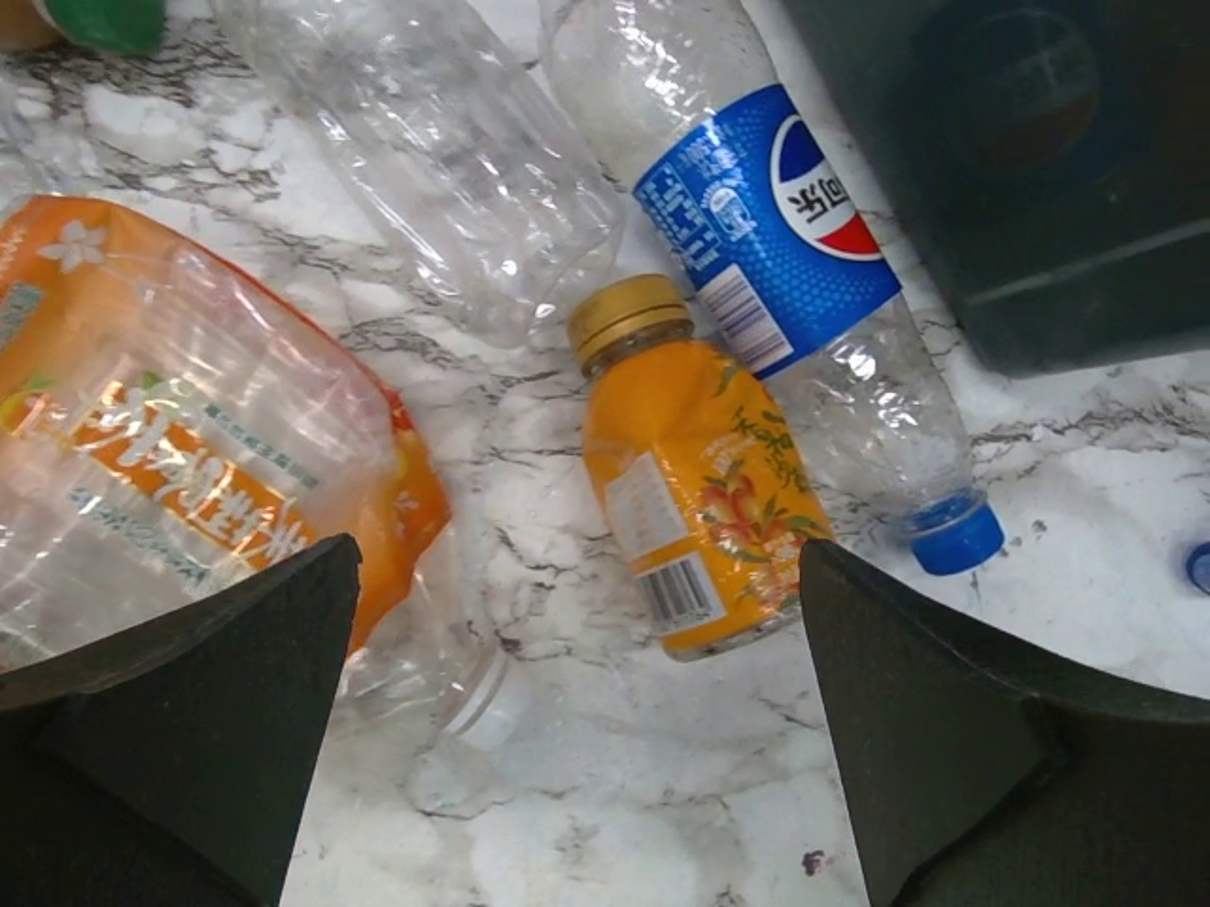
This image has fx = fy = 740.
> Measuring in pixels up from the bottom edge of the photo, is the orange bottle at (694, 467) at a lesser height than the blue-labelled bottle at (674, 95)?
Yes.
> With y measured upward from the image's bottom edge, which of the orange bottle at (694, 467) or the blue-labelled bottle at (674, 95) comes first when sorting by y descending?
The blue-labelled bottle.
